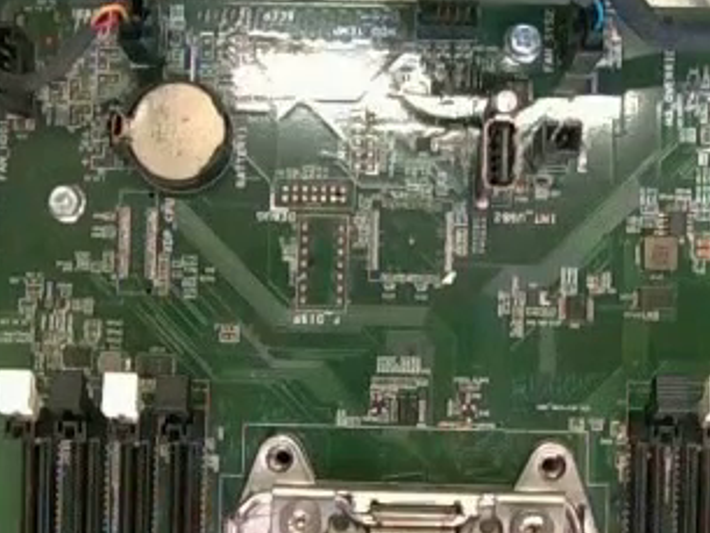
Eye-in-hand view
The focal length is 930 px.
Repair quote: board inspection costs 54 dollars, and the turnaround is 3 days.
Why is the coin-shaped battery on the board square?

It isn't square; it's round.

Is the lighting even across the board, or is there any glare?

There's bright glare near the top.

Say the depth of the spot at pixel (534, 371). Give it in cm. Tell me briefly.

Maybe 18.9 cm.

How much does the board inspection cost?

54 dollars

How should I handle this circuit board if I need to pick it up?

Ground yourself first and hold it by its edges, keeping your fingers off the chips and contacts.

